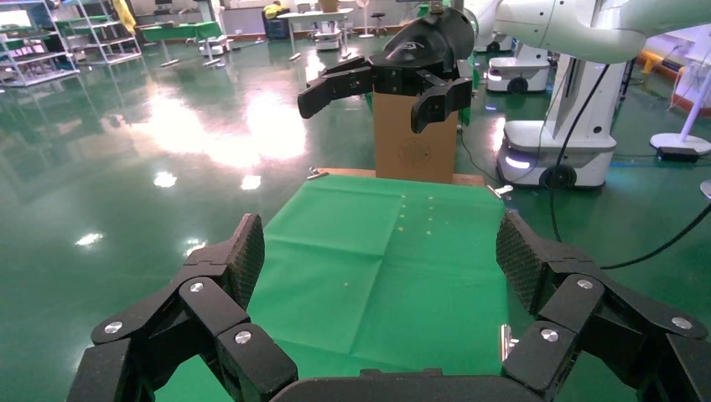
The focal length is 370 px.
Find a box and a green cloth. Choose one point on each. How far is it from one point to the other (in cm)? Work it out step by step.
Box: pixel (416, 157), depth: about 209.2 cm
Green cloth: pixel (378, 296), depth: about 76.8 cm
Difference in the image plane: about 55.6 cm
Depth difference = 209.2 - 76.8 = 132.4 cm
Total distance = sqrt(difference in the image plane^2 + depth difference^2) = sqrt(55.6^2 + 132.4^2) = 143.6 cm
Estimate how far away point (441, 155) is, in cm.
205.2
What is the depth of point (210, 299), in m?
0.102
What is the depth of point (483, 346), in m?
0.668
